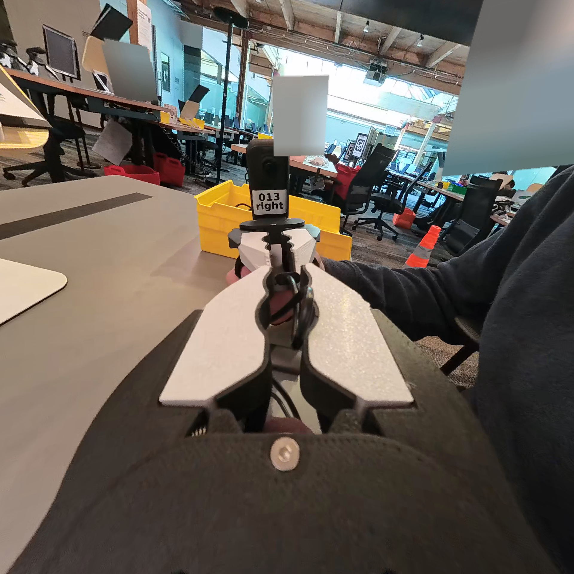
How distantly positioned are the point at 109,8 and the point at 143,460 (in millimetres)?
2823

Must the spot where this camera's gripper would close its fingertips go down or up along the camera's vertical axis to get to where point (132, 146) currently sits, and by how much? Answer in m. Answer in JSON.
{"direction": "up", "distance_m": 1.694}

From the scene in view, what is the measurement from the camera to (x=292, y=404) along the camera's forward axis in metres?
0.237

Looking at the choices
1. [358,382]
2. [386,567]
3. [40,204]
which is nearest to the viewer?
[386,567]

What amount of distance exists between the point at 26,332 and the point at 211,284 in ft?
0.682

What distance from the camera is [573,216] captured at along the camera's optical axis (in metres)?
0.246

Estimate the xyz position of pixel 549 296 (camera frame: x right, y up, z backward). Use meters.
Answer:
(0.244, -0.008, -0.224)

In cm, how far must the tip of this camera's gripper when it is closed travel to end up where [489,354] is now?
25.0

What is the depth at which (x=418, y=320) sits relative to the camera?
0.371m

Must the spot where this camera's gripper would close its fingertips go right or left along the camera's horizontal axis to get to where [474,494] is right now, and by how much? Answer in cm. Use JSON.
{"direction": "right", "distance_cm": 3.6}

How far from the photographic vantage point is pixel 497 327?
258 mm

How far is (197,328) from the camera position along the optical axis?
3.34 inches

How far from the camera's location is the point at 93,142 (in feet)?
14.240

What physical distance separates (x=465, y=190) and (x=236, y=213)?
4.599m

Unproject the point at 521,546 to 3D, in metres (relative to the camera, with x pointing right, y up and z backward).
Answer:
(0.040, -0.044, -0.041)

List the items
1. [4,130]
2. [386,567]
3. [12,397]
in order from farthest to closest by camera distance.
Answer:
[4,130] → [12,397] → [386,567]

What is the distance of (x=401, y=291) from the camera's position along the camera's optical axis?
0.354 m

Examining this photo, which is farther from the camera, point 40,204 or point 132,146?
point 132,146

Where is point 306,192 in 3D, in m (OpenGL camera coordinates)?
(0.334, 1.595, -4.047)

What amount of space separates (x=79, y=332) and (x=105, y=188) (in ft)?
1.831

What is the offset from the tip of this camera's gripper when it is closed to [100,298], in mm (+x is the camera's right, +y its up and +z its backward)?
(-239, -25, -166)

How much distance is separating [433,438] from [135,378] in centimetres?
7.8

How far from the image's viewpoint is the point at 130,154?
10.445 ft

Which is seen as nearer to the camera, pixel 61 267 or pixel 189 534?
pixel 189 534

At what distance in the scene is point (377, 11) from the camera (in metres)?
3.122

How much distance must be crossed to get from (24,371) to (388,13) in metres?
4.867

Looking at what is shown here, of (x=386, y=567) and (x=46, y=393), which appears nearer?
(x=386, y=567)
